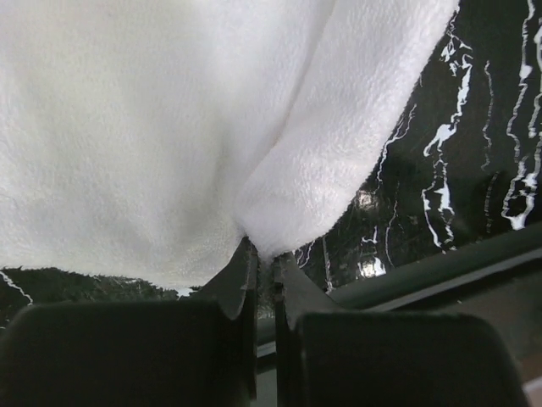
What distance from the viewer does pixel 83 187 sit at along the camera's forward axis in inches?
4.93

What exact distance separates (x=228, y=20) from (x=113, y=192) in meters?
0.08

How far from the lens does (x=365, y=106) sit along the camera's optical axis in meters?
0.12

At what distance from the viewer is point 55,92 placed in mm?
113

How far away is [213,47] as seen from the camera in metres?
0.12

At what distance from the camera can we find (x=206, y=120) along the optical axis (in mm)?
133

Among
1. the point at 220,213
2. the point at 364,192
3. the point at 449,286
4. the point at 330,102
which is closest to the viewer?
the point at 330,102

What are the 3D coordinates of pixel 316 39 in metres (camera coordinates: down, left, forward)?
(-0.066, -0.017, 0.130)

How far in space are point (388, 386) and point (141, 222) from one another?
127mm

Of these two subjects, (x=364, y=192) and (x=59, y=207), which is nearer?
(x=59, y=207)

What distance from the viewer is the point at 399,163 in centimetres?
18.0

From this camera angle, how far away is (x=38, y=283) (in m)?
0.15

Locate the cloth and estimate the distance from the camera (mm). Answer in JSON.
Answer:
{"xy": [212, 128], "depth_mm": 135}

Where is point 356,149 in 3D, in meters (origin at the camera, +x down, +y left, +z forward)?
(-0.021, -0.030, 0.120)

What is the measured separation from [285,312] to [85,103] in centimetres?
10.3

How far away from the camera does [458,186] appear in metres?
0.20

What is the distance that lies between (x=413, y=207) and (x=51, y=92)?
0.599ft
